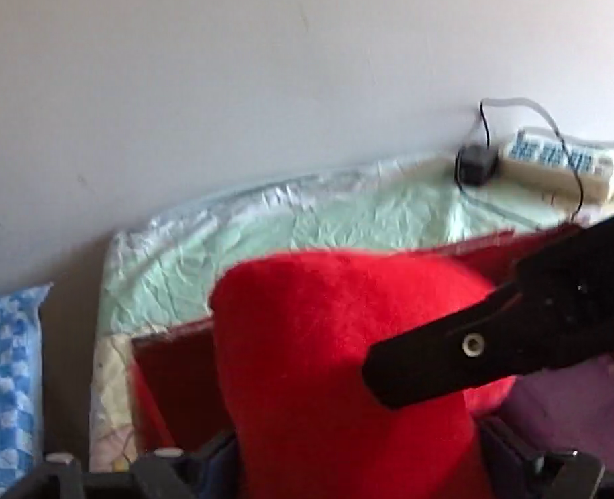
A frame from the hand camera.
Between the point at <461, 261> and the point at <85, 163>, what's the distance? (Unit: centimetres)
Answer: 46.9
Find a pale green cloth. Give the pixel, then the depth in centimetres.
Answer: <294, 216>, 58.1 cm
depth from camera for the red plush cushion at <333, 390>
(Unit: centimetres)
Answer: 12.0
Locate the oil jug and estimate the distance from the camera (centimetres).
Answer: Oil jug not found
Point to the power strip, then give the depth in centimetres.
Answer: <557, 163>, 59.6 cm
What distance separates the black plug from the camera? (Unit: centimetres)
Answer: 60.0
